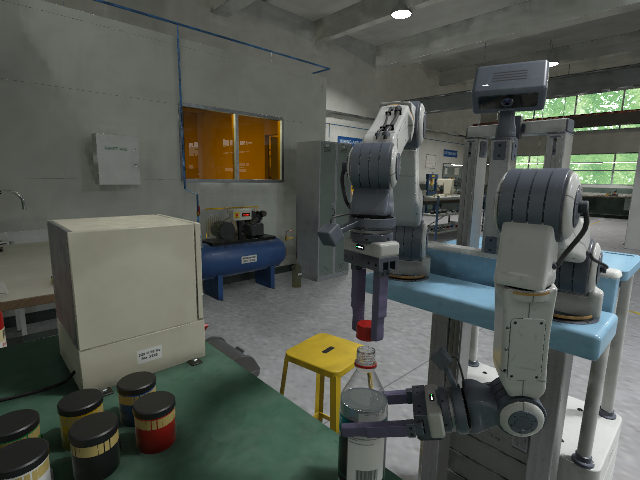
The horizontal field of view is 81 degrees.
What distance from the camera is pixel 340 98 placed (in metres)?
11.145

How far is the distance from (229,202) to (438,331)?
384.9 centimetres

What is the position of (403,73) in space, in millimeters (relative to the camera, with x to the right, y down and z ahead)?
(2916, -5814, 13052)

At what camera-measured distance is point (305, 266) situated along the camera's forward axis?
502.7 centimetres

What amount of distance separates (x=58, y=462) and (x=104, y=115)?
367.7cm

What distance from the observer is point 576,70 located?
14115 mm

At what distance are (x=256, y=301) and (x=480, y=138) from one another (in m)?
3.428

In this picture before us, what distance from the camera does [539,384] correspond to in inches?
19.89

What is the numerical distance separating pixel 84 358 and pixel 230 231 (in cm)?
334.4

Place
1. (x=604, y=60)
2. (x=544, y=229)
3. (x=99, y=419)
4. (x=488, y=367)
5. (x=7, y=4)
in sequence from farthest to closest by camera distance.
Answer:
(x=604, y=60), (x=7, y=4), (x=488, y=367), (x=99, y=419), (x=544, y=229)

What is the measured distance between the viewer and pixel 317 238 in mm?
4796

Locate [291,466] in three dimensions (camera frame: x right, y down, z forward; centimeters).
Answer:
(-5.0, 40.1, 66.2)

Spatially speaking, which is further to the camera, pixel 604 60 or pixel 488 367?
pixel 604 60

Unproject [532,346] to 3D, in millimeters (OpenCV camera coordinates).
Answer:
(279, 140, 491)

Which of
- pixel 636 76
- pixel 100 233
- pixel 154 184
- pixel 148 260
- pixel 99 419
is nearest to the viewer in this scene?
pixel 99 419

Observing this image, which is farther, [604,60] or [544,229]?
[604,60]

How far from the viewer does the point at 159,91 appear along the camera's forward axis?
12.731ft

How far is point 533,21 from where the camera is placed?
8.666 m

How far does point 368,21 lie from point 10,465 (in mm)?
10011

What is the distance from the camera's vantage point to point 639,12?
9.217m

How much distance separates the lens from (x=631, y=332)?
3.434 m

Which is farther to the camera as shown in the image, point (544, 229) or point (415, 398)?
point (415, 398)

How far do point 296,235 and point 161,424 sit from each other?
4.437m
